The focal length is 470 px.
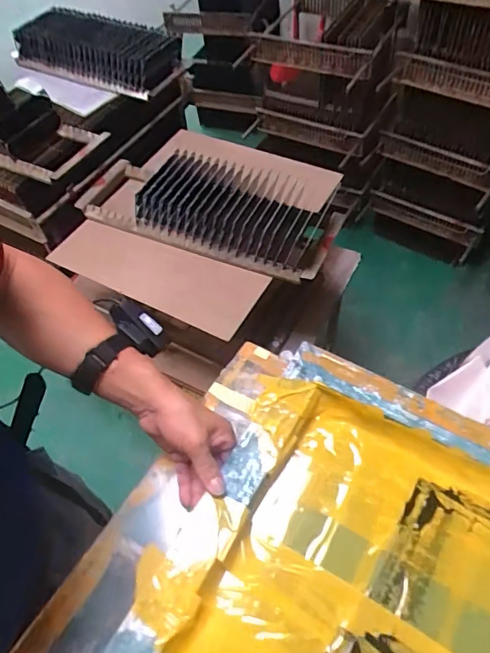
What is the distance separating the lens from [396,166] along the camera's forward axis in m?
1.626

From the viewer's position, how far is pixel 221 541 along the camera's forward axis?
0.464 metres

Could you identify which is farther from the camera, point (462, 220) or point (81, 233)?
point (462, 220)

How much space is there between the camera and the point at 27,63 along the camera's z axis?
1.253 metres

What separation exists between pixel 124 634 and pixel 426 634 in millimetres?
275

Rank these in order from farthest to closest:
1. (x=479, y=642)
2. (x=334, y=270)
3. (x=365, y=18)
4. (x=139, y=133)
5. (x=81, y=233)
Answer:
1. (x=365, y=18)
2. (x=139, y=133)
3. (x=334, y=270)
4. (x=81, y=233)
5. (x=479, y=642)

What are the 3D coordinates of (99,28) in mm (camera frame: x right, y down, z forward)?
(-362, -739, 1139)

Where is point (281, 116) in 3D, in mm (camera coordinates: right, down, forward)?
(129, -738, 1629)

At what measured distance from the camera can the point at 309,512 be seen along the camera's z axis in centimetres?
49.7

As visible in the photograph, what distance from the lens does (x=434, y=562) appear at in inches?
18.28

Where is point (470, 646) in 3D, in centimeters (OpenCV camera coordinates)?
(20.2, 28.7, 42.4)

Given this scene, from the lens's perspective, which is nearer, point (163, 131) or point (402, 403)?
point (402, 403)

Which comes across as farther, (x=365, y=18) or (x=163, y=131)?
(x=365, y=18)

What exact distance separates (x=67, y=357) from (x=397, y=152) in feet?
4.703

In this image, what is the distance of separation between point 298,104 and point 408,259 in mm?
741

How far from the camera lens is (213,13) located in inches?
72.71

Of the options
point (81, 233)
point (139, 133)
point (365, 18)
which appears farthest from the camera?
point (365, 18)

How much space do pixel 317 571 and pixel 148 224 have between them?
689mm

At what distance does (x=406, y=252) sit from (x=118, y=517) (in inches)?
65.63

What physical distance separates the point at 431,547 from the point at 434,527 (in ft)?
0.063

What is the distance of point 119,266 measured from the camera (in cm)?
99.4

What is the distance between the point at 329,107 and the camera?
1549mm

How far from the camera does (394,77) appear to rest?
1398 millimetres
